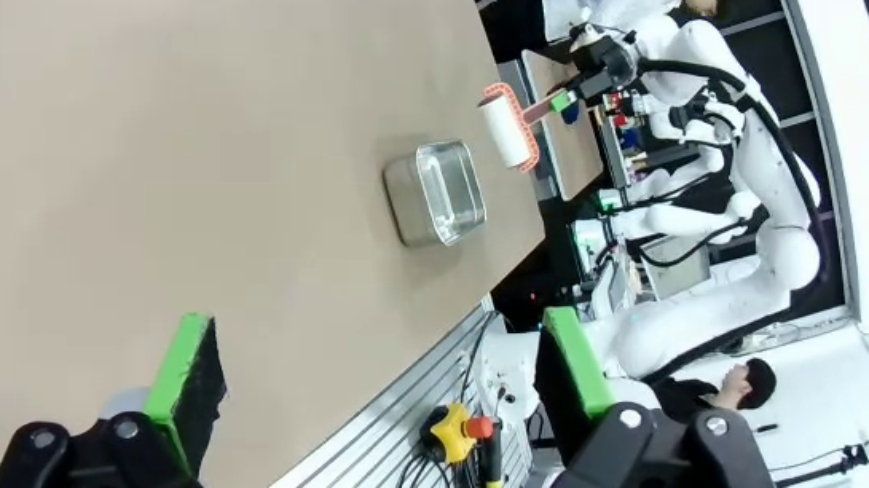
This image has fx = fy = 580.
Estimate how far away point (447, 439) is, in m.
0.863
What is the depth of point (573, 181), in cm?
222.4
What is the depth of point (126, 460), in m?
0.087
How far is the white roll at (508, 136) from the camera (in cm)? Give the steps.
True span ≈ 10.1 cm
Edge pixels: (492, 99), (520, 163)
Apparent span = √((520 − 492)² + (163 − 99)²) = 70 px
Distance = focal length × true span ÷ apparent span = 580 × 10.1 ÷ 70 = 83.7 cm
